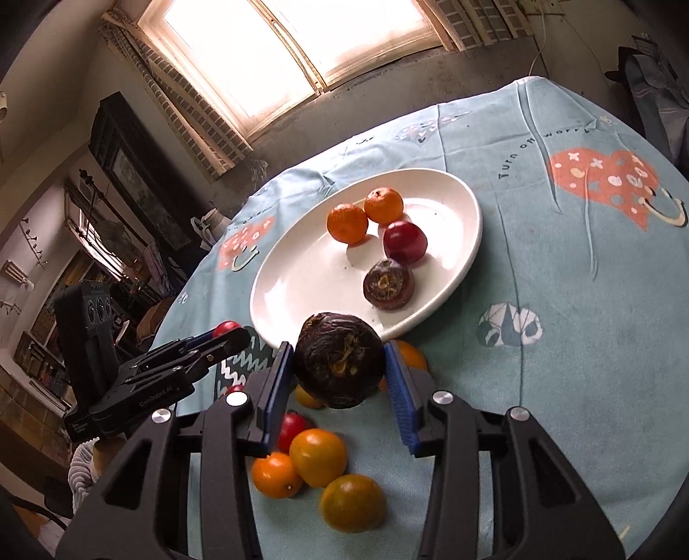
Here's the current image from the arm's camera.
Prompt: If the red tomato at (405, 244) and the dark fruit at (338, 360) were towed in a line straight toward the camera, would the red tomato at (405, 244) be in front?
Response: no

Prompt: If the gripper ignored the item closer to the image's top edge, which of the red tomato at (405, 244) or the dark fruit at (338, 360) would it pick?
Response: the dark fruit

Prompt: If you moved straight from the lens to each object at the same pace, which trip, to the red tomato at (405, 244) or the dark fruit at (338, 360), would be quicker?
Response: the dark fruit

